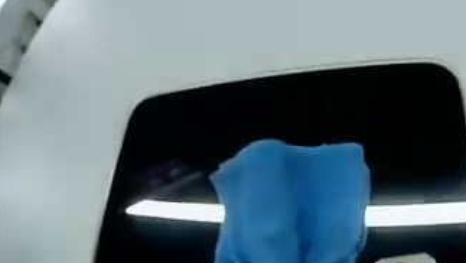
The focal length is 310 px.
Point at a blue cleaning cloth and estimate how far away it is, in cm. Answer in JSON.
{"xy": [295, 200], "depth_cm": 11.5}
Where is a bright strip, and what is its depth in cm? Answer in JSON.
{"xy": [460, 211], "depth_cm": 11.3}
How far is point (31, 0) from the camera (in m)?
3.022
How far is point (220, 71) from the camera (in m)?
0.214
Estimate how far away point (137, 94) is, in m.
0.247
